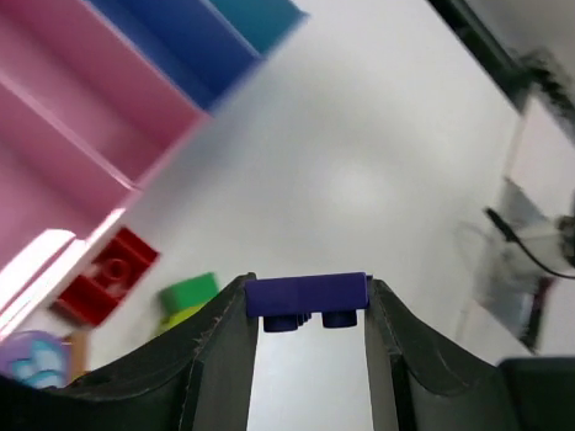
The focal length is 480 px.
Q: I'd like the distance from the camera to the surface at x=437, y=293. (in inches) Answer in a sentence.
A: Measured from the camera, the surface at x=437, y=293 is 19.9 in away.
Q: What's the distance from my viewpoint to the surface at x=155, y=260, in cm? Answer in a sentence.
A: The surface at x=155, y=260 is at a depth of 32.2 cm.
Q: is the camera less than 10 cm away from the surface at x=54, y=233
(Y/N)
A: N
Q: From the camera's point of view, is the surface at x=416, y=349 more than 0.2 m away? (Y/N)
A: N
